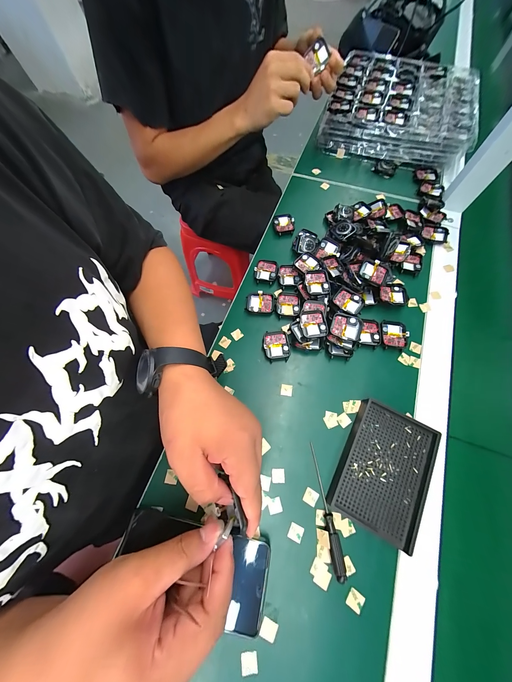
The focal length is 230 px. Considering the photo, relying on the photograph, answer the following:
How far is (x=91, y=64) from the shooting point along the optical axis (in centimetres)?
166.9

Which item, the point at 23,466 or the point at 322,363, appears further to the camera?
the point at 322,363

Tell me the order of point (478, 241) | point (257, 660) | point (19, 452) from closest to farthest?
1. point (19, 452)
2. point (257, 660)
3. point (478, 241)

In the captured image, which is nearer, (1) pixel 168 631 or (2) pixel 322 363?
(1) pixel 168 631

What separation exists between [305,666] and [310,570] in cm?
7.4

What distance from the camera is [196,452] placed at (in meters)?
0.182

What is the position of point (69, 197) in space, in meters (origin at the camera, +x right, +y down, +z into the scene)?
(-0.157, -0.121, 0.192)

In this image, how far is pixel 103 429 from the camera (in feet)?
0.763

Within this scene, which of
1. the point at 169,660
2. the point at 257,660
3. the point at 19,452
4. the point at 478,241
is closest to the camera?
the point at 169,660

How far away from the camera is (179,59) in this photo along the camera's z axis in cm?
42.2

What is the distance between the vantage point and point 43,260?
170 mm

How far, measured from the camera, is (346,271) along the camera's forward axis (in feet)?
1.190

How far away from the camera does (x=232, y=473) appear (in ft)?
0.587

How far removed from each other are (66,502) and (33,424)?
9.2 centimetres

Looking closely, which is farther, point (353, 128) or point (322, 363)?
point (353, 128)

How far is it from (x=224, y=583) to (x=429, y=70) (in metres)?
0.935

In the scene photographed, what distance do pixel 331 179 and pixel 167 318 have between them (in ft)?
1.522

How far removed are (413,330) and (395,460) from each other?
0.191 metres

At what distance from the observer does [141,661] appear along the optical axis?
0.129 meters

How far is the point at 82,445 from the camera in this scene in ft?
0.696

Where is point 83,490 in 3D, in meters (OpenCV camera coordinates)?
(-0.168, 0.145, 0.221)

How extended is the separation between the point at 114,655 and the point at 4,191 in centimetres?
29.6

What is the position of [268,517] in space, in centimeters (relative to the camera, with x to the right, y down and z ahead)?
(1.4, 20.9, 26.9)
